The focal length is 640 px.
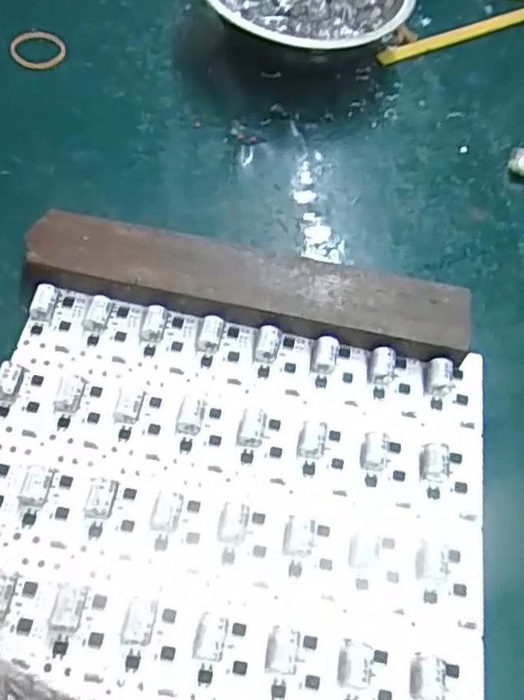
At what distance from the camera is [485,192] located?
0.341 m

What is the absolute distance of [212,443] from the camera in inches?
10.30

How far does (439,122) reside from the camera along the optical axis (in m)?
0.364

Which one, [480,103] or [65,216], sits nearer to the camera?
[65,216]

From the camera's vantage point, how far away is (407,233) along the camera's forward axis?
0.322 m

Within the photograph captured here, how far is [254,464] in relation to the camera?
0.258m

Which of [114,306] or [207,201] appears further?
[207,201]

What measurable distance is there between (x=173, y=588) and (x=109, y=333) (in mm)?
112

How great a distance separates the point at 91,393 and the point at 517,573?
0.184 metres

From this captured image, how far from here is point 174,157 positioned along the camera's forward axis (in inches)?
13.30

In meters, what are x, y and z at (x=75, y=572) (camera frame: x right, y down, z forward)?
(-0.068, 0.081, 0.235)

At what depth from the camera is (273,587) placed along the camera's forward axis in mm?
236

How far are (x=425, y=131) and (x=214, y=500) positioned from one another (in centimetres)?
23.8

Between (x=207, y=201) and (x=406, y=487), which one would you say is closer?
(x=406, y=487)

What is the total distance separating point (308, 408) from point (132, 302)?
0.091m

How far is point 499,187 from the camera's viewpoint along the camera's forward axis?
0.343 metres

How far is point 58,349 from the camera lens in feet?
0.909

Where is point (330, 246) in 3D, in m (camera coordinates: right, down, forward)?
(0.034, -0.051, 0.314)

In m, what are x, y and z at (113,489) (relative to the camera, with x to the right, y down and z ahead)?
(-0.056, 0.052, 0.240)

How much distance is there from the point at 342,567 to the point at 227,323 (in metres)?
0.113

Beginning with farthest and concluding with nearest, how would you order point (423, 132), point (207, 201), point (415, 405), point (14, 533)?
point (423, 132) → point (207, 201) → point (415, 405) → point (14, 533)

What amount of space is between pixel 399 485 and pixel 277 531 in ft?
0.174

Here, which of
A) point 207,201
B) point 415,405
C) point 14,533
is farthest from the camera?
point 207,201
